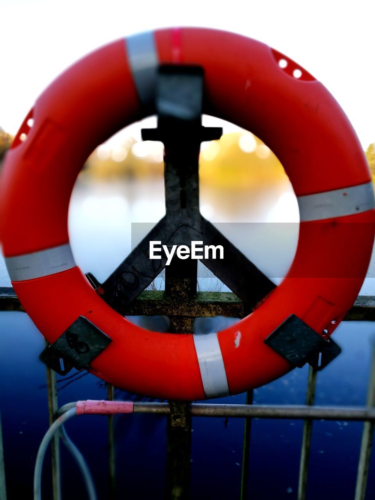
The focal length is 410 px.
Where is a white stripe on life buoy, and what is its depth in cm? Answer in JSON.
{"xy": [143, 65], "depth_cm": 70.8}
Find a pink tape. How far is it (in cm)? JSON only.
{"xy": [103, 407], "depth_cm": 92.6}
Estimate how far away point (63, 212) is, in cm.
78.5
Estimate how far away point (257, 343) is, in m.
0.81
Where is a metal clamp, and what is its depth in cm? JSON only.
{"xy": [302, 344], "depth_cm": 79.6}
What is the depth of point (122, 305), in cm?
89.9
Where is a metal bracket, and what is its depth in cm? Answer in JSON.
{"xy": [182, 200], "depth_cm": 87.1}
